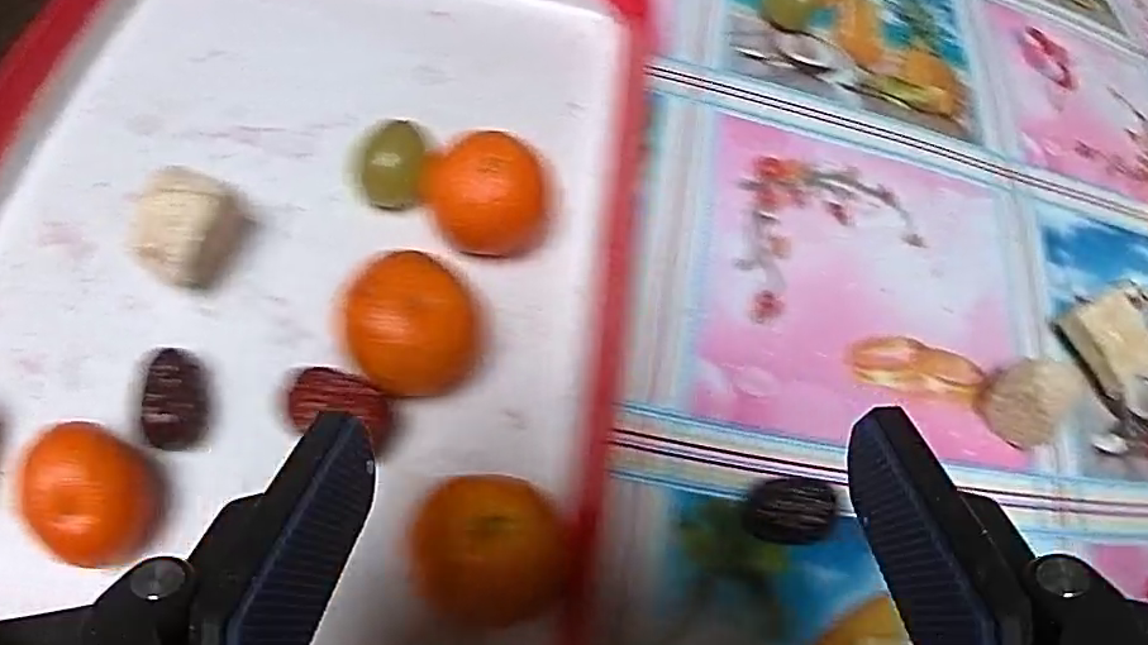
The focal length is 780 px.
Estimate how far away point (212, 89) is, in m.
0.24
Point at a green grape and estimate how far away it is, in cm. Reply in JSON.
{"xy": [393, 163], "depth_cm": 22.0}
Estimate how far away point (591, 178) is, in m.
0.26
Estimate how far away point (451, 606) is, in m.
0.15
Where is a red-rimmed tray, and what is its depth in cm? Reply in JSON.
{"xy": [17, 144], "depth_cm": 20.4}
